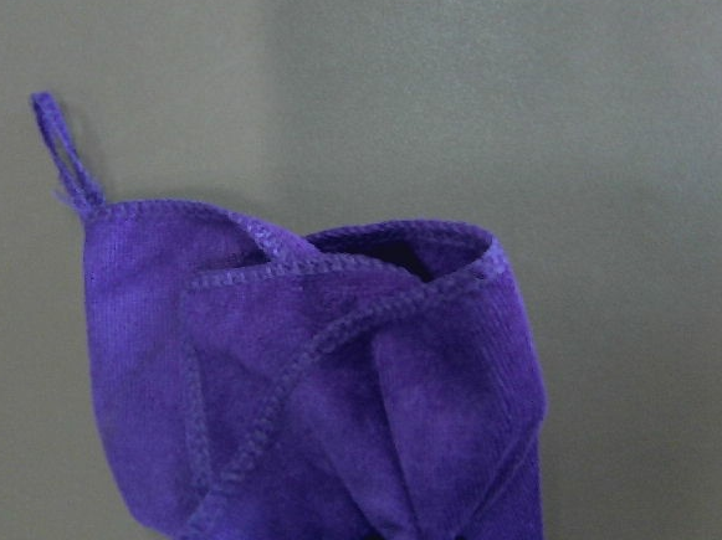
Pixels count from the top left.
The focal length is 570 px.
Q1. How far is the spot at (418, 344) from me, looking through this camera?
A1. Close to 145 mm.

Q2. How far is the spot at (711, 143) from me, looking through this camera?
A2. Close to 163 mm.

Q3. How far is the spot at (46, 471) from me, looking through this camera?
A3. Close to 190 mm.

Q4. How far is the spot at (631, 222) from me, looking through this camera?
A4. Close to 165 mm.

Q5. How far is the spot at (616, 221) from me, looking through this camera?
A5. Close to 166 mm.

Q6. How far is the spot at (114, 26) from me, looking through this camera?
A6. Close to 190 mm.

